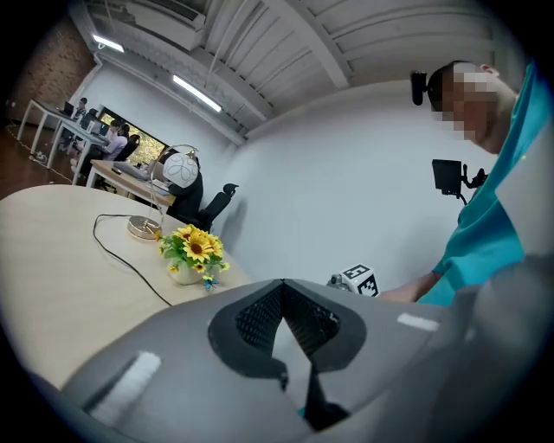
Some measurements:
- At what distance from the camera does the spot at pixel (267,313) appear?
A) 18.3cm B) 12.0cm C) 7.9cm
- C
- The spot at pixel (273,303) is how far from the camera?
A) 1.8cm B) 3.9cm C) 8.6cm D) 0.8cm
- C
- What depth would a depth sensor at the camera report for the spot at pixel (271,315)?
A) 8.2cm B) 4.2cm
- A
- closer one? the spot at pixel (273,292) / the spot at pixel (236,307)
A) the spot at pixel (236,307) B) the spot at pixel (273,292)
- A
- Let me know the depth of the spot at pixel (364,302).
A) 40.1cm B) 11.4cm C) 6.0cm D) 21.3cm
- C
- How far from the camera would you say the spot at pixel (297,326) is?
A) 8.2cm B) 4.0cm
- A
